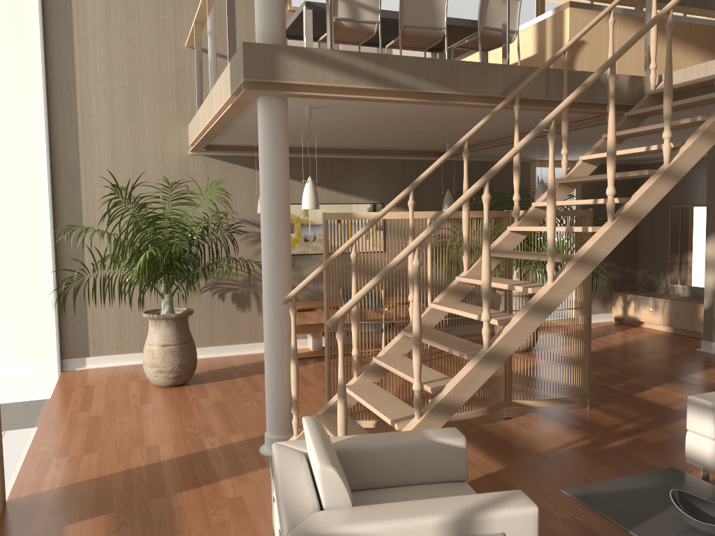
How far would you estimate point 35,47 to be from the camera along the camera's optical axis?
5.91m

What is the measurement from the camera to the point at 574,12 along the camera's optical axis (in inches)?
232

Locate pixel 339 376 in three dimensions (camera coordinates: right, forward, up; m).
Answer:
(-0.09, 3.08, -0.54)

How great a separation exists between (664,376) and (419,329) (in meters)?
4.05

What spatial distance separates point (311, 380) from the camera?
20.3ft

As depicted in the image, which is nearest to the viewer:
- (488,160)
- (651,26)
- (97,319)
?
(651,26)

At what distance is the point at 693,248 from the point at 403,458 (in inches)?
290

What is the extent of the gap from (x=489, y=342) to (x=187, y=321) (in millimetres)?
3584

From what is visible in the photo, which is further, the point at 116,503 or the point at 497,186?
the point at 497,186

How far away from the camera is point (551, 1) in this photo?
28.3ft

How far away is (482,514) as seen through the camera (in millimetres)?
2127

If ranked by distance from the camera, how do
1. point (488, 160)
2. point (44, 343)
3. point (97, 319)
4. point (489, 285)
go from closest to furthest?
point (489, 285)
point (44, 343)
point (97, 319)
point (488, 160)

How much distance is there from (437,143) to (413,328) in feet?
14.8

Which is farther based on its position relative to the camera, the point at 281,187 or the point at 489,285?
the point at 281,187

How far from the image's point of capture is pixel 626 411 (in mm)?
5042

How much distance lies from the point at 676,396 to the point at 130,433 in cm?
457

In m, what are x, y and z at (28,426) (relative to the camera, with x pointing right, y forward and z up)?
(-2.42, 4.56, -1.16)

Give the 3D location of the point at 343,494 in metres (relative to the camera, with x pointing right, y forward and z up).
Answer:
(-0.05, 2.20, -0.80)

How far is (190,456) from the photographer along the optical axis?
4.22m

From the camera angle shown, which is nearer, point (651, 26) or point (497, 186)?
point (651, 26)

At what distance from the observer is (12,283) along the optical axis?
417cm

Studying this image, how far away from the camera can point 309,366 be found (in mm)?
6801

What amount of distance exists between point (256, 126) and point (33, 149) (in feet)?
6.40
